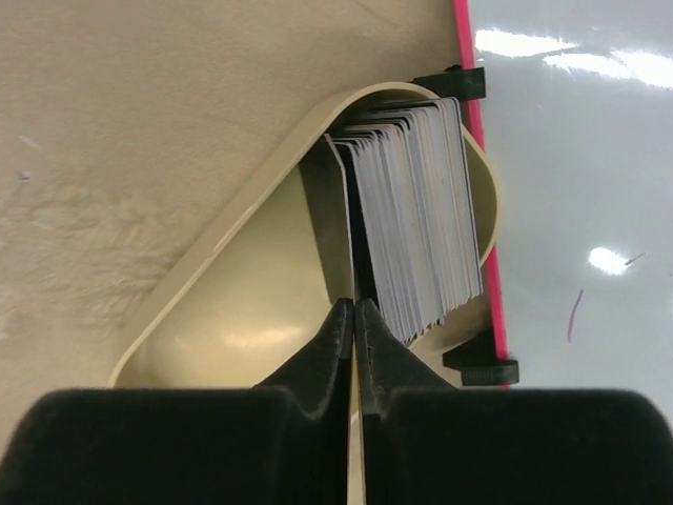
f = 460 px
which of the surface at (141, 71) and the surface at (296, 473) does the camera see from farther away

the surface at (141, 71)

Can you tell how far the surface at (292, 135) is from the camera?

0.200 m

Guess how far the surface at (617, 176) is from the lens.

0.198 m

Work out how far the surface at (36, 134) is from the camera's viewpoint.

0.177 m

Quick check: how far is the surface at (82, 141) from the surface at (98, 145)?

0.006 m

Say the depth of the surface at (82, 141).

0.182 m

